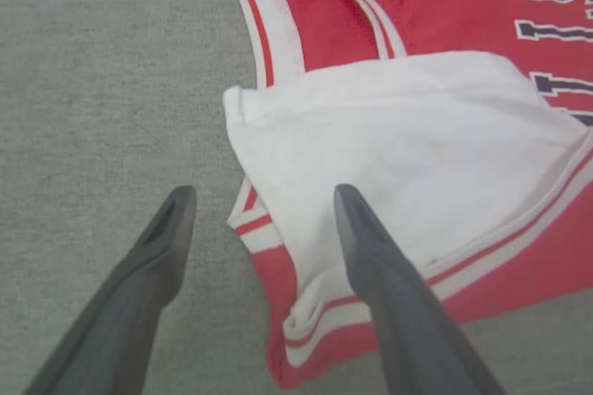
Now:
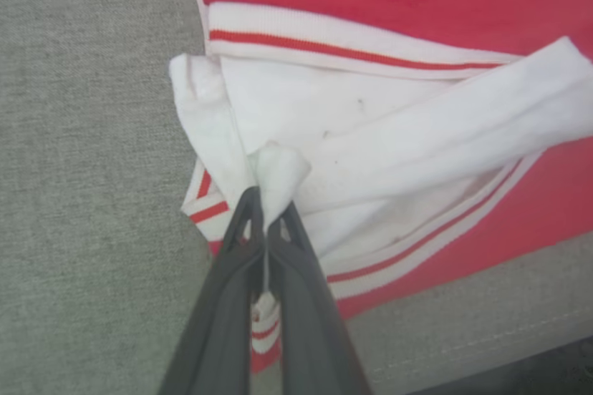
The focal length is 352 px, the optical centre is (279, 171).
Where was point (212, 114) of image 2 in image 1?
[260, 135]
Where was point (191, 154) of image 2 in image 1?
[239, 172]
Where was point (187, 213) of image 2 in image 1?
[232, 226]
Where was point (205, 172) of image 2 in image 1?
[251, 188]
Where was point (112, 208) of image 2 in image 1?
hidden
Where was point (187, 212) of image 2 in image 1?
[233, 225]
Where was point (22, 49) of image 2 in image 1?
[102, 78]
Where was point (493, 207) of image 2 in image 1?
[535, 238]
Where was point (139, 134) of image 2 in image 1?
[194, 153]
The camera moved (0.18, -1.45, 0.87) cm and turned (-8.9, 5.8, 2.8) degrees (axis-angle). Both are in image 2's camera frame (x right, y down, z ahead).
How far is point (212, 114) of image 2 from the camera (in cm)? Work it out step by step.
Match in image 1: (260, 135)
Lens distortion: small
With the camera's turn undone = (260, 135) rotated by (8.9, -5.8, -2.8) degrees = (220, 80)
Shift in y = 80 − 114 = -34 px
Pixels from centre = 80 − 171 = -91 px
Depth = (focal length × move down − pixels from centre × move ahead) ÷ shift = (352 × (-1.45) − (-91) × 0.87) ÷ (-34) = (-510.4 − (-79.17)) ÷ (-34) = -431.23 ÷ (-34) = 12.7 cm
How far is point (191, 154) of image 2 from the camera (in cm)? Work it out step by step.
Match in image 1: (239, 172)
Lens distortion: small
With the camera's turn undone = (239, 172) rotated by (8.9, -5.8, -2.8) degrees = (200, 119)
Shift in y = 119 − 154 = -35 px
Pixels from centre = 119 − 171 = -52 px
Depth = (focal length × move down − pixels from centre × move ahead) ÷ shift = (352 × (-1.45) − (-52) × 0.87) ÷ (-35) = (-510.4 − (-45.24)) ÷ (-35) = -465.16 ÷ (-35) = 13.3 cm
